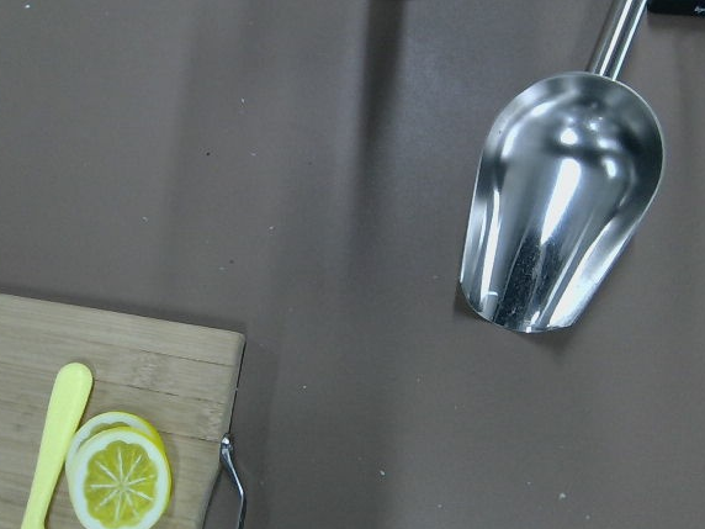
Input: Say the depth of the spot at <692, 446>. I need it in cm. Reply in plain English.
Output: Depth: 33.0 centimeters.
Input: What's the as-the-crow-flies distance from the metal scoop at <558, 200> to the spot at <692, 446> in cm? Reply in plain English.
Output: 16.1 centimeters or so.
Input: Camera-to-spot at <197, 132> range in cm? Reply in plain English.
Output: Roughly 38.7 centimeters from the viewpoint.
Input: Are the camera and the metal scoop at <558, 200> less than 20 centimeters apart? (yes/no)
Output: no
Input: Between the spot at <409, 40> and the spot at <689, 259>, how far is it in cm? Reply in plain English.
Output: It's about 22.6 centimeters.
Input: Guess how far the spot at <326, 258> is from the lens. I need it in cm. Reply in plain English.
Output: 36.5 centimeters or so.
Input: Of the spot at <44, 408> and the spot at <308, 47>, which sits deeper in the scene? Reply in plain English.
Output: The spot at <308, 47> is further away.
